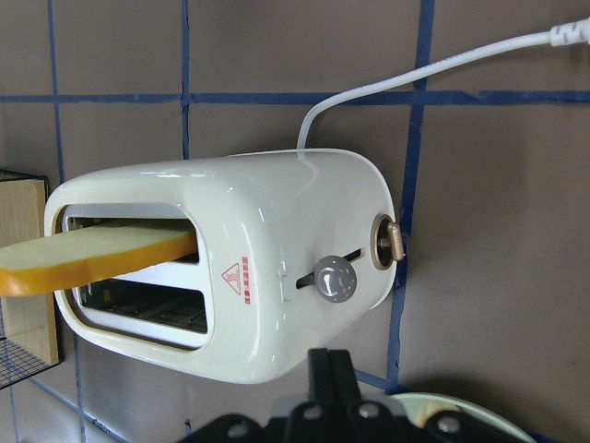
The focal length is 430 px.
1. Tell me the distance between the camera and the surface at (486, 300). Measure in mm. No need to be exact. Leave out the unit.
309
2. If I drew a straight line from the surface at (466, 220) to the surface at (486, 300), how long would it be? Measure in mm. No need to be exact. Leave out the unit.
60
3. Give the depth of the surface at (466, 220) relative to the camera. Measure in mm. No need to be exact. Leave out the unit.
308
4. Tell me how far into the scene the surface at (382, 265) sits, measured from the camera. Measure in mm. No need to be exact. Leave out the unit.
292
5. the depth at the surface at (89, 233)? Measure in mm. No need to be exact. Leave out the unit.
268
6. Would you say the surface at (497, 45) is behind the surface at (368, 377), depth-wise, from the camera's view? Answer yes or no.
No
